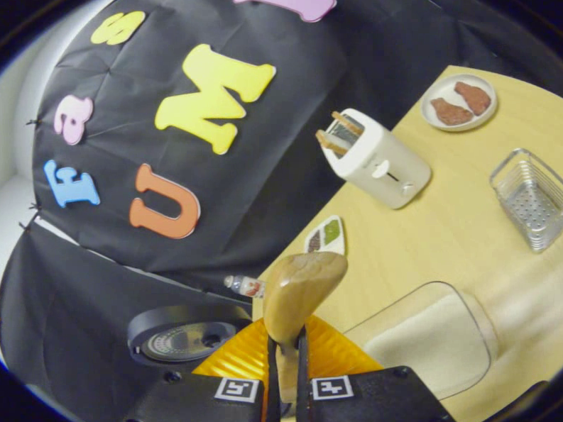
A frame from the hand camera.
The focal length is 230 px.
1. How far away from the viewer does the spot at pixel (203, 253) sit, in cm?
about 93.6 cm
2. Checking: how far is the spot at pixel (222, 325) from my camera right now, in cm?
about 36.9 cm
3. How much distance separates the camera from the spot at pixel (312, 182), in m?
about 0.785 m
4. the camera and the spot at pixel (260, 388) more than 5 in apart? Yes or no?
no
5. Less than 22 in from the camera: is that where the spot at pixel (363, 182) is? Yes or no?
yes
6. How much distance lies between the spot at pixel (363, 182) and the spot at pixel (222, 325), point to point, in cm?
about 39.6 cm
